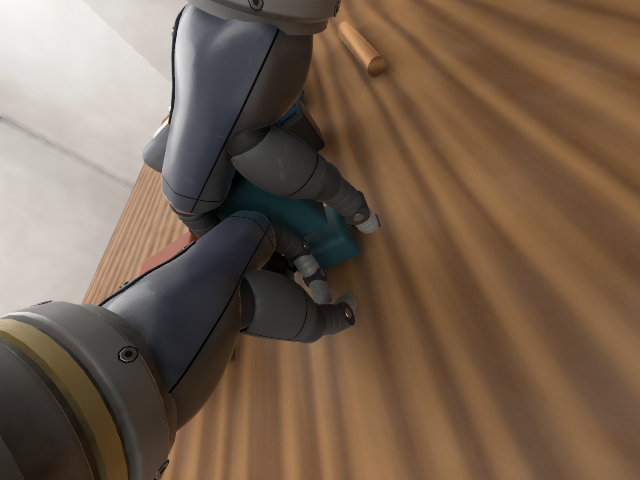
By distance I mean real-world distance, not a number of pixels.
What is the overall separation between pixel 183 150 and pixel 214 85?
3.3cm

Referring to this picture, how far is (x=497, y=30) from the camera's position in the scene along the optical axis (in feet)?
0.774

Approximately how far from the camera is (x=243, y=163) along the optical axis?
0.098 meters

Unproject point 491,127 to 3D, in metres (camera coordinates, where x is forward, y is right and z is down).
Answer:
(0.194, 0.145, -0.095)

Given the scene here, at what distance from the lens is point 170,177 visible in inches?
4.31

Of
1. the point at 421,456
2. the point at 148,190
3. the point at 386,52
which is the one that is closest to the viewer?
the point at 421,456

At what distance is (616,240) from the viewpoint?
0.414 feet

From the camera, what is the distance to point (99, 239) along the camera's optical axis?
2094mm

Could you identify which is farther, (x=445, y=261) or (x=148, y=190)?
(x=148, y=190)

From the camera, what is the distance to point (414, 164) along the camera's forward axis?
21.9cm

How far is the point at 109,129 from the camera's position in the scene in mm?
2093

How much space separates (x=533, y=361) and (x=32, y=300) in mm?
2597

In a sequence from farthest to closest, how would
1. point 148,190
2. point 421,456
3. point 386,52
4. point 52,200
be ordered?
point 52,200 → point 148,190 → point 386,52 → point 421,456

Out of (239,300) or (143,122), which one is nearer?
(239,300)

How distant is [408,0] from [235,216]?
18.31 inches

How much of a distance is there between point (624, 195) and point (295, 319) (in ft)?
0.652

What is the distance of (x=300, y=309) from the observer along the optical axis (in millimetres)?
107

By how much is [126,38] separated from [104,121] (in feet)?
3.052

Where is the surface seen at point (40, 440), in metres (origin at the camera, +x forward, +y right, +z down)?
(0.038, -0.046, 0.033)

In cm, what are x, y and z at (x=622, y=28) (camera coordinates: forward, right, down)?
(17.3, 22.7, -15.9)

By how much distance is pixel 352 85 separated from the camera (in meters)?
0.336

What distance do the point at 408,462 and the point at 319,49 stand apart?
23.84 inches
